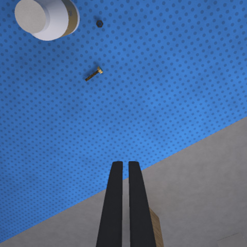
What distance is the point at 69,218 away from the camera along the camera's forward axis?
1798 millimetres

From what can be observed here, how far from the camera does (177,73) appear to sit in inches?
13.57

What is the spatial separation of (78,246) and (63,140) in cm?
200.7

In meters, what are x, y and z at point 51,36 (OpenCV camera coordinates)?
(-0.084, -0.101, 0.235)

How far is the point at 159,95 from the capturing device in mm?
364

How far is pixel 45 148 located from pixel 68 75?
165mm

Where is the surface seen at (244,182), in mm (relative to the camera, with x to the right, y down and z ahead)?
(959, 467, 1596)

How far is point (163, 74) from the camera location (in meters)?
0.345

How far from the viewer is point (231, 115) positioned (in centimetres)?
38.2

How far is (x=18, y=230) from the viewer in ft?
1.788

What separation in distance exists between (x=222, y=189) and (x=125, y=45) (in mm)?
1664

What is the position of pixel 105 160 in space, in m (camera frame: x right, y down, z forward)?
(-0.039, 0.078, 0.433)

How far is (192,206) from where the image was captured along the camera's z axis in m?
1.727

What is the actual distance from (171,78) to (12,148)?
0.345 metres

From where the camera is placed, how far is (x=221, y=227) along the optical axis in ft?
6.110

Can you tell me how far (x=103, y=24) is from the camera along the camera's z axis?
1.013ft
